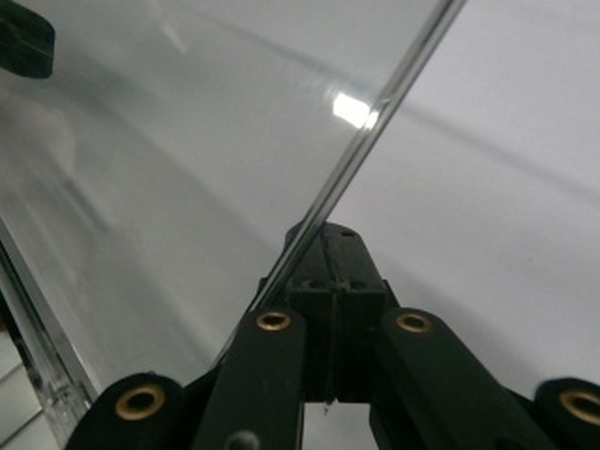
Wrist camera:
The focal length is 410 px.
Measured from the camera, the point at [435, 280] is 138 mm away.
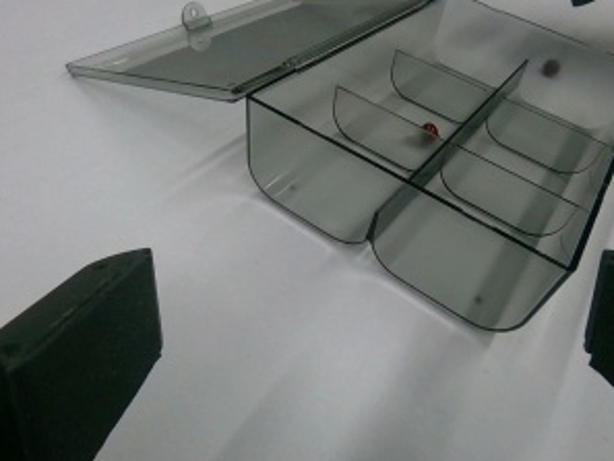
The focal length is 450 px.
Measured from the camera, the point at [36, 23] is 277 mm away.
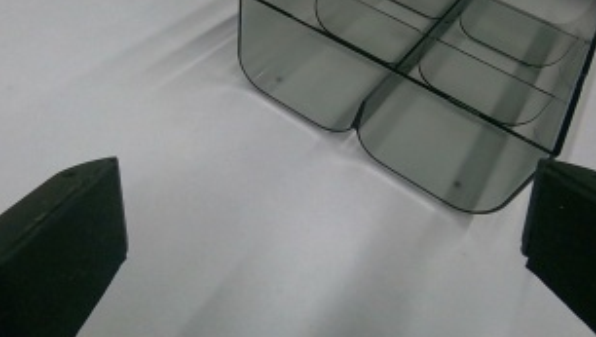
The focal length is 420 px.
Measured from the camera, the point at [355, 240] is 154 mm away.
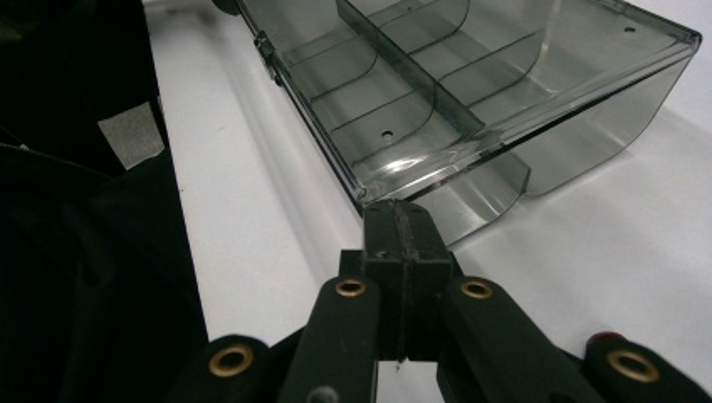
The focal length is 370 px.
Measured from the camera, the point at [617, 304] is 119 mm away.
